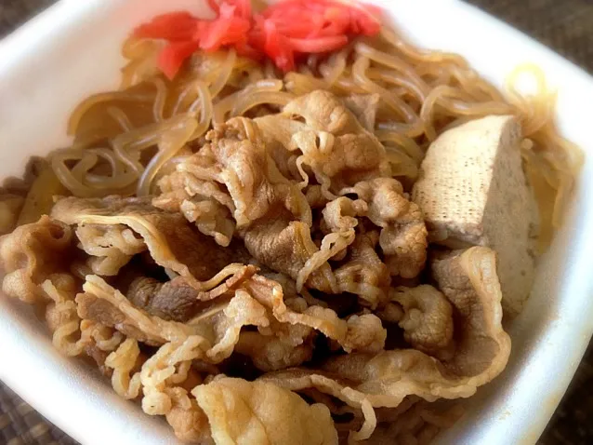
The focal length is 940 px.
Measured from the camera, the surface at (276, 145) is 8.1 in away.
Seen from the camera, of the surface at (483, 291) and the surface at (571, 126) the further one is the surface at (571, 126).
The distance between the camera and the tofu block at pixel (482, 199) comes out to 8.0 in.
